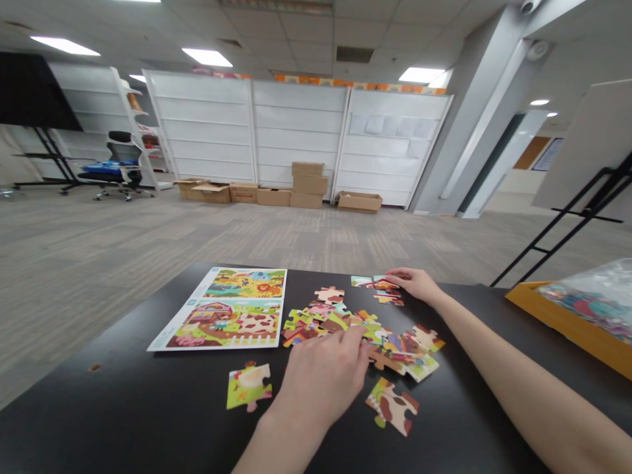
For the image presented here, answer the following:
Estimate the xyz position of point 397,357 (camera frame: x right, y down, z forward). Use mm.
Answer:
(119, 232, 290)

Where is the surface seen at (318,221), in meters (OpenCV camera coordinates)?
(0.037, -0.237, 2.380)

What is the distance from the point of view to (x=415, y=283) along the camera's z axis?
1.378 ft

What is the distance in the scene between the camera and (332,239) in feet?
6.390

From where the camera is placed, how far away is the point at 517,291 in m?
0.445

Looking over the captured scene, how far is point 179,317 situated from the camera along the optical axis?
350 mm

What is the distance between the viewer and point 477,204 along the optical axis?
9.782 ft

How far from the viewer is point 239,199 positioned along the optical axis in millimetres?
2907

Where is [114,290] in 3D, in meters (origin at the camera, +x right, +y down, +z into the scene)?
(-1.139, 0.398, 1.167)

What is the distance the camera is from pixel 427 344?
32.9 centimetres

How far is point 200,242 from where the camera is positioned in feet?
5.727

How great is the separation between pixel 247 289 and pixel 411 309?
0.353m

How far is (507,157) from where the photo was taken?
8.363 ft
